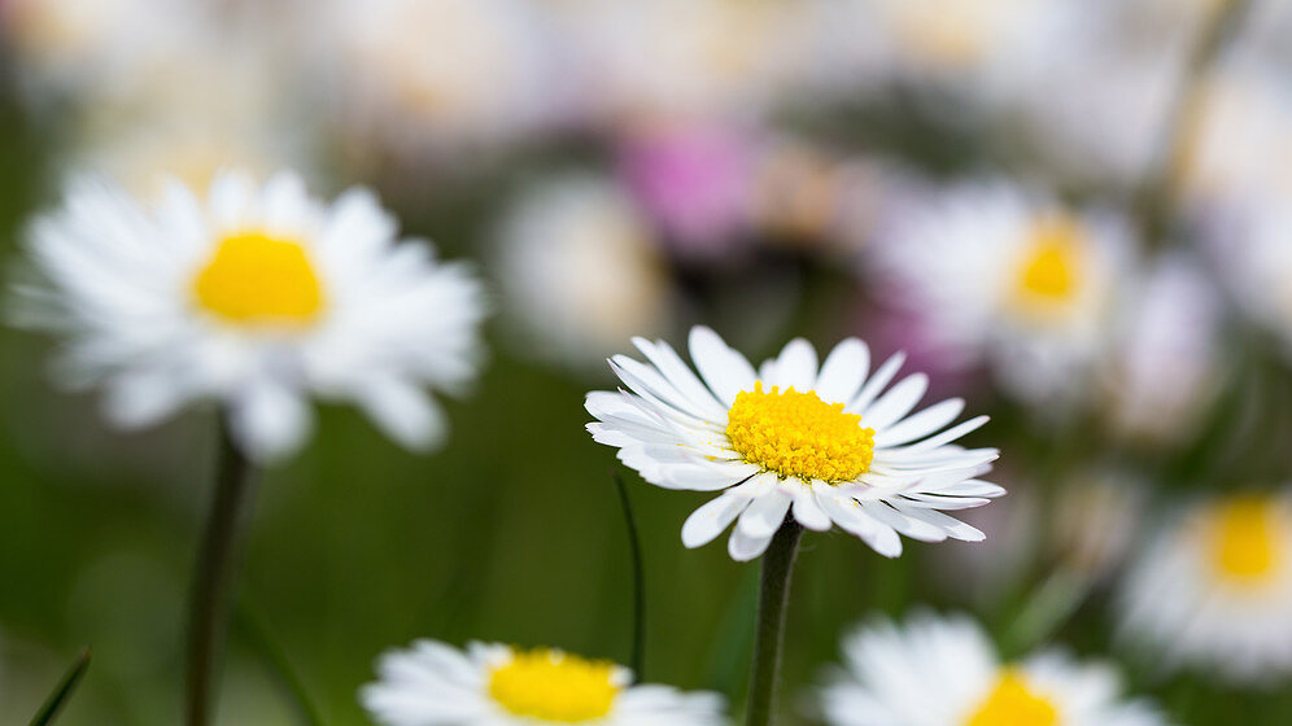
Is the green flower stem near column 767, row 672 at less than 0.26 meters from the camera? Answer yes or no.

Yes

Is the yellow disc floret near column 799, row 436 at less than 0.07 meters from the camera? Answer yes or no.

No

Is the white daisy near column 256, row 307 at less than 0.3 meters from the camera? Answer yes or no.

Yes

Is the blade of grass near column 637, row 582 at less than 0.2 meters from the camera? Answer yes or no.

Yes

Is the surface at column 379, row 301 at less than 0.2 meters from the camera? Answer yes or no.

Yes

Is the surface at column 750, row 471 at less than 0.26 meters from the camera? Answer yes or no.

Yes

